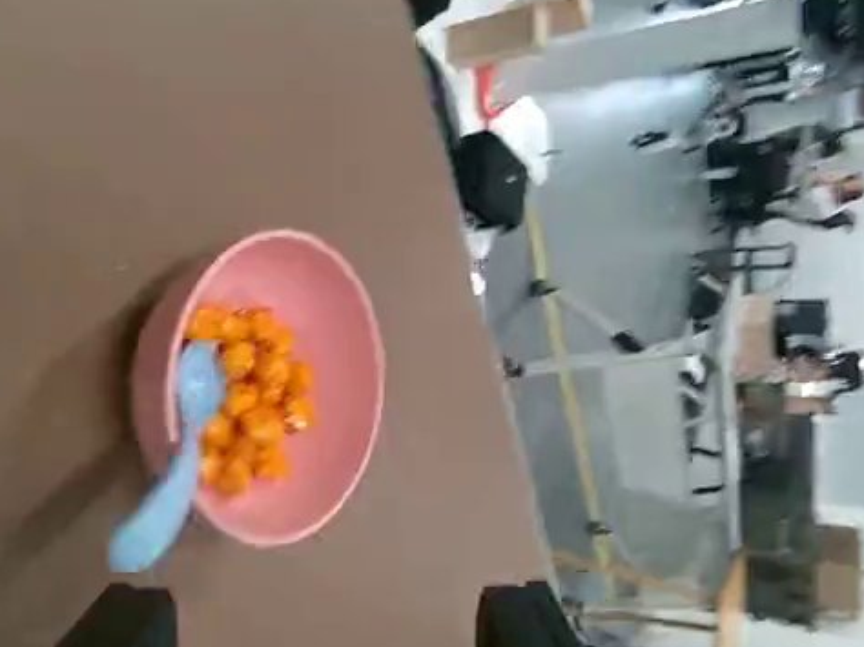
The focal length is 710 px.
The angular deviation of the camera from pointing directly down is 61 degrees.
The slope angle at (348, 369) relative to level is 70 degrees.
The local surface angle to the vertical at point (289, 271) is 20 degrees.
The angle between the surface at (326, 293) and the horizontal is 74 degrees.
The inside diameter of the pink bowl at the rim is 4.9 inches.
